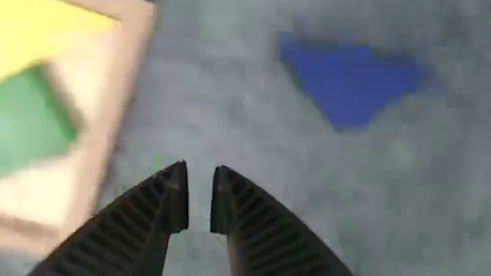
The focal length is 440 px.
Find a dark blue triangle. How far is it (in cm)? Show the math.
Pixel: (350, 81)
Opposite edges: (342, 128), (356, 45)
Size in pixels = √((356 - 342)² + (128 - 45)²) = 84 px
Real size ≈ 3.6 cm
Distance = focal length × real size / size in pixels = 440 × 3.6 / 84 = 18.9 cm
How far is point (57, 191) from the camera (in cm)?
19.3
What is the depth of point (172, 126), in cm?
19.0
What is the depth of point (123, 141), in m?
0.192
